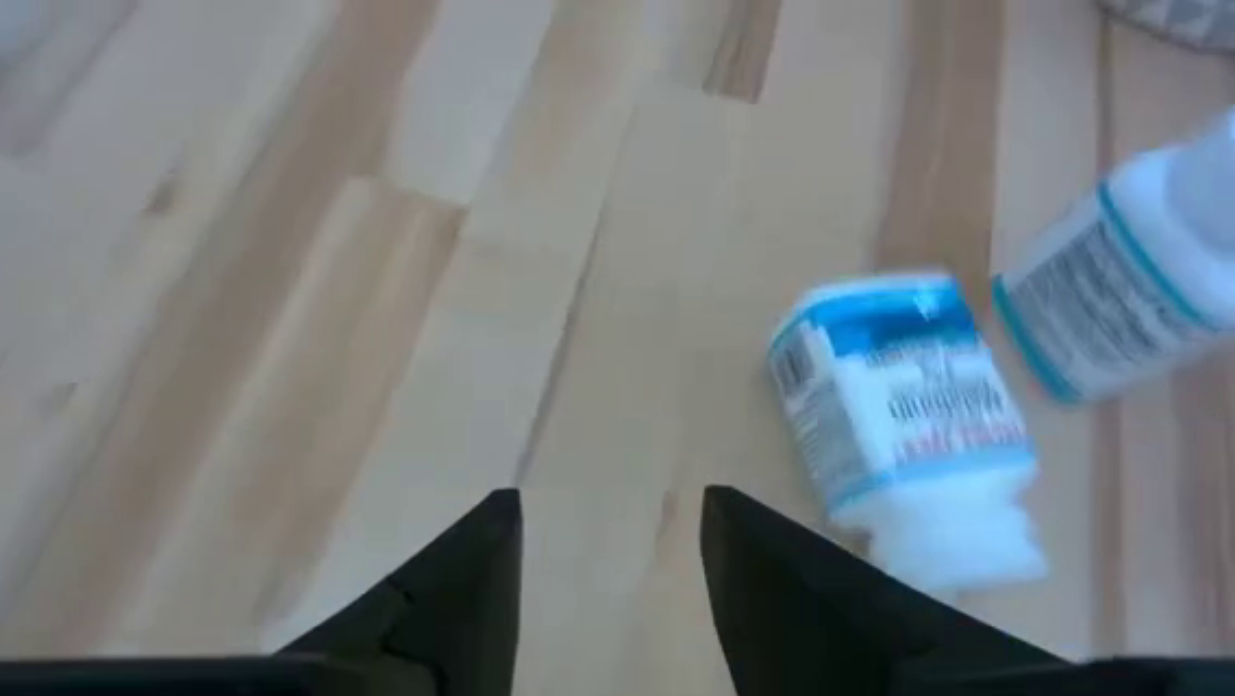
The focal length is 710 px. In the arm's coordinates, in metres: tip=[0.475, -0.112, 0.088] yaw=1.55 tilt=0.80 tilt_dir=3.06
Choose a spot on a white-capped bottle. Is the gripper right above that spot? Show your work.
White-capped bottle: at (1116, 294)
Going straight down, the gripper lands at: (562, 612)
Error right in the image: about 0.142 m
Error up in the image: about 0.075 m
Image right, in the arm's axes = (cos(yaw), sin(yaw)) = (cos(1.55), sin(1.55)) = (0.021, 1.000)
Image up, in the arm's axes = (-sin(yaw), cos(yaw)) = (-1.000, 0.021)
Move = error right * image right + error up * image up = 0.142 * (0.021, 1.000) + 0.075 * (-1.000, 0.021) = (-0.072, 0.144) m
Goal = tip + move = (0.475, -0.112) + (-0.072, 0.144) = (0.403, 0.032) m
Distance to move = sqrt((-0.072)^2 + 0.144^2) = 0.161 m
Lined up (within 0.02 m)? 0.161 >= 0.02, so no
